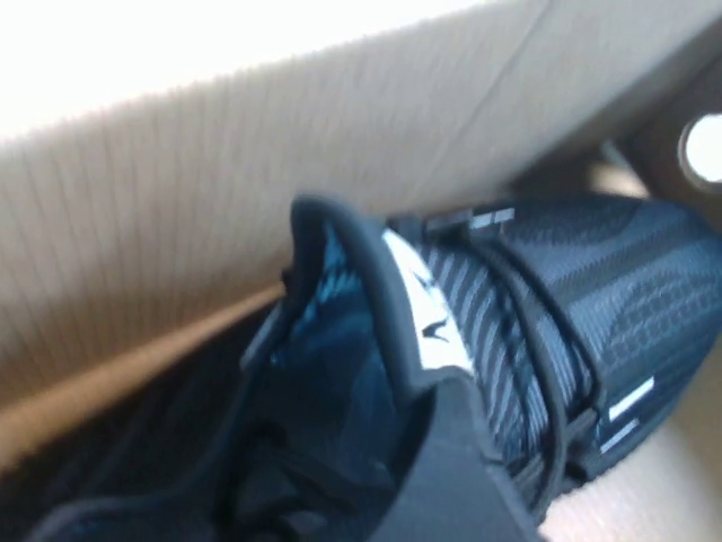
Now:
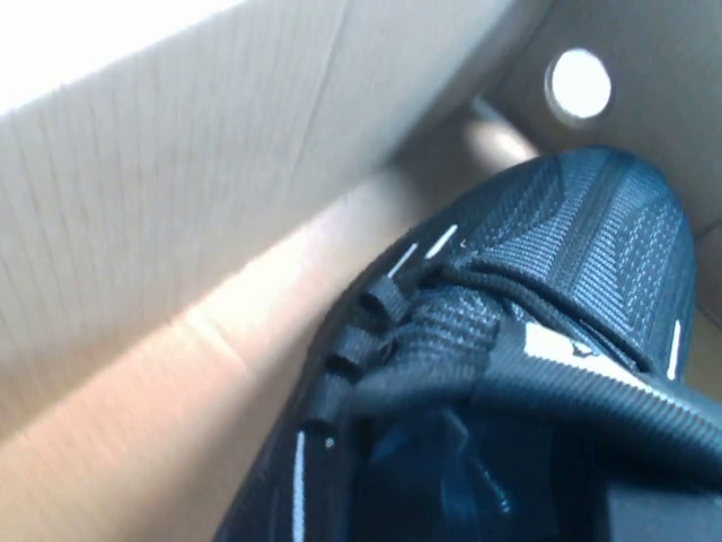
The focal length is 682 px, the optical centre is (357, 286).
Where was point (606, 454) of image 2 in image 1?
on the gripper
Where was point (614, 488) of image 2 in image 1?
on the gripper
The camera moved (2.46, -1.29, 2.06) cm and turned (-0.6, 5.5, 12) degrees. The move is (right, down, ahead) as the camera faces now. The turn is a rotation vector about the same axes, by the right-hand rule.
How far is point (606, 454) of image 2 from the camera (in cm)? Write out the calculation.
Match in image 1: it moves with the camera, so can't triangulate
Depth by eye ~ 8.4 cm
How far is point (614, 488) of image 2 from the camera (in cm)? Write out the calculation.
Match in image 1: it moves with the camera, so can't triangulate
Depth by eye ~ 7.5 cm
